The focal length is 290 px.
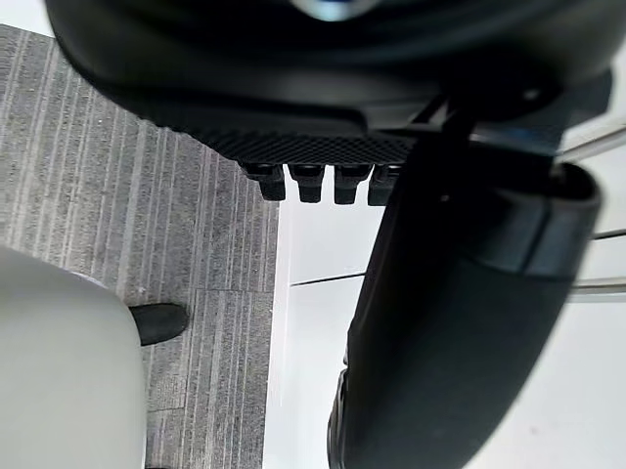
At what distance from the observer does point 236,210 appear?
61.2 cm

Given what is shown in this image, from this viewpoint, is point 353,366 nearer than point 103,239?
Yes

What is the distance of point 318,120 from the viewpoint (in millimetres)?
48

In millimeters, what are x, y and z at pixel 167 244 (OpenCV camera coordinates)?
(-297, -9, 548)

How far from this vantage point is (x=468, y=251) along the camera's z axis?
38 millimetres

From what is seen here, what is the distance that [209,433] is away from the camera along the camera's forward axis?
0.535 m

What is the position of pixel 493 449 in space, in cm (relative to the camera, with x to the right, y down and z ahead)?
(9.7, 11.6, 16.9)

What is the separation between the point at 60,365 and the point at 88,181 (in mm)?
555

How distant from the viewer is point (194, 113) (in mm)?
49

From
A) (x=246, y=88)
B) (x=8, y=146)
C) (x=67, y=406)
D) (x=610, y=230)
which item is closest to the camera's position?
(x=246, y=88)

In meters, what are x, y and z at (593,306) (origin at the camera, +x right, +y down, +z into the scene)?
(0.121, 0.026, 0.133)

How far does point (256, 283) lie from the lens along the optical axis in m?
0.610

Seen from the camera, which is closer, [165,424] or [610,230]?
[610,230]

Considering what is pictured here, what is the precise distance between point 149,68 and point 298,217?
1.602 feet

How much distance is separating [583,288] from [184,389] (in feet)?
1.937

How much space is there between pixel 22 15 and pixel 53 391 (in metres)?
0.706

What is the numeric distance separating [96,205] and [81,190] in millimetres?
34

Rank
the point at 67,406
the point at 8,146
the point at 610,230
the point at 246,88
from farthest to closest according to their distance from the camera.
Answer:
the point at 8,146 → the point at 610,230 → the point at 67,406 → the point at 246,88

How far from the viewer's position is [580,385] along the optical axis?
0.135 meters

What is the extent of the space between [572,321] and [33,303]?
8.44 inches

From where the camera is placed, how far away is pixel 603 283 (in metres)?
0.129

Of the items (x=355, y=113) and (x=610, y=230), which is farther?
(x=610, y=230)

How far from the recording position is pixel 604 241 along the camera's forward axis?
131 millimetres
